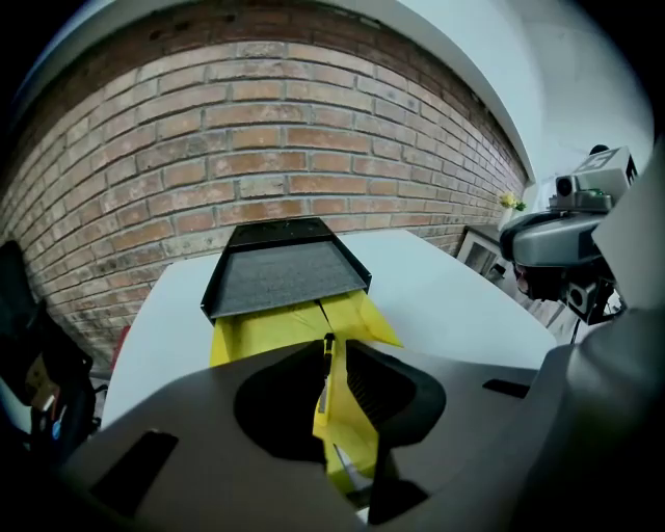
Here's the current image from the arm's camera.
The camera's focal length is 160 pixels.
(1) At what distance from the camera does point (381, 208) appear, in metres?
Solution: 0.50 m.
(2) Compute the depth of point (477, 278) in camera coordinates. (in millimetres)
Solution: 324 mm.
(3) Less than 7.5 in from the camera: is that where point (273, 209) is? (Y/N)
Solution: N.
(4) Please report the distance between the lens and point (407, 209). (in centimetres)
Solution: 55 cm.
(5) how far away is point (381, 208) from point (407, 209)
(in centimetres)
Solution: 13 cm.
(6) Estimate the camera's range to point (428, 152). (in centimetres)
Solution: 45 cm.
